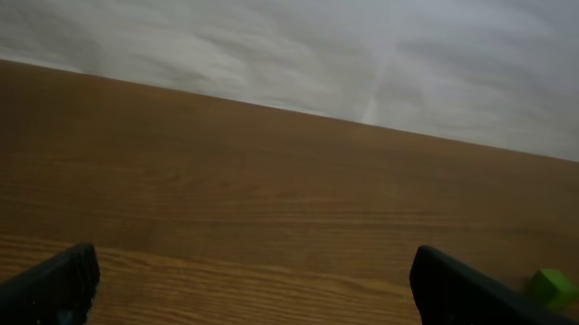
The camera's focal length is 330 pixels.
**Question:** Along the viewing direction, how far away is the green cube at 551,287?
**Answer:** Judging by eye, the green cube at 551,287 is 0.333 m from the camera.

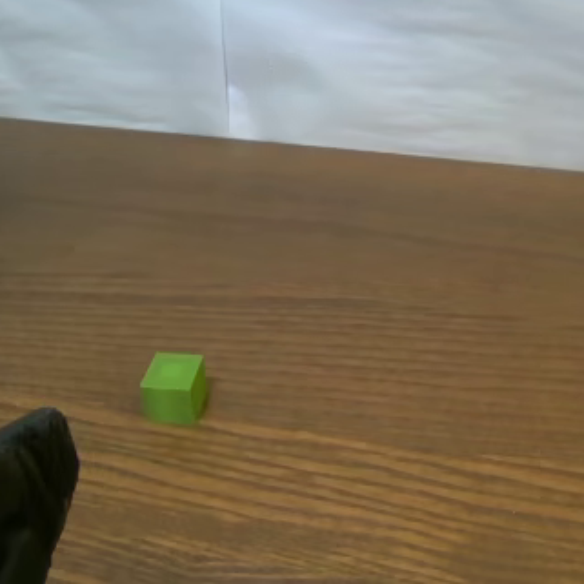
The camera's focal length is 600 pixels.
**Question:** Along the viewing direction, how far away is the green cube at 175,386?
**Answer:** Judging by eye, the green cube at 175,386 is 0.306 m from the camera.

